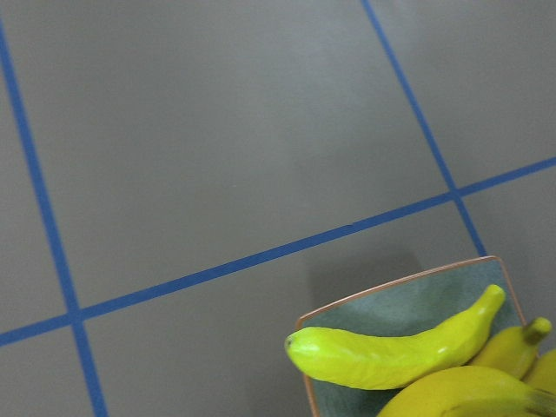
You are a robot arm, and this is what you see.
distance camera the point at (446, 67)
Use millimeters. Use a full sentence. Relative to the camera, the point at (446, 67) sits at a depth of 484 mm.
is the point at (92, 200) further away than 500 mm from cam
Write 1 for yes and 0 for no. 0
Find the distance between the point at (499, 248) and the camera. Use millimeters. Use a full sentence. The point at (499, 248) is at a depth of 440 mm.
